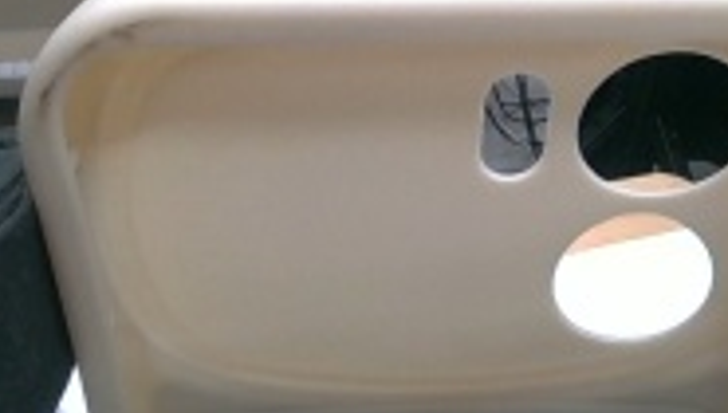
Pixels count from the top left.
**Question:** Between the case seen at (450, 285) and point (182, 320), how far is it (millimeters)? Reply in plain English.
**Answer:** My estimate is 27mm.

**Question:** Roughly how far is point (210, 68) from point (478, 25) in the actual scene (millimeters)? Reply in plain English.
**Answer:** About 23mm, straight-line.

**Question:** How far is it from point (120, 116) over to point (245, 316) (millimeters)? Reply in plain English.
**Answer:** Approximately 24mm.

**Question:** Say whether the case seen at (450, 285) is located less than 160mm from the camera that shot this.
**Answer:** Yes

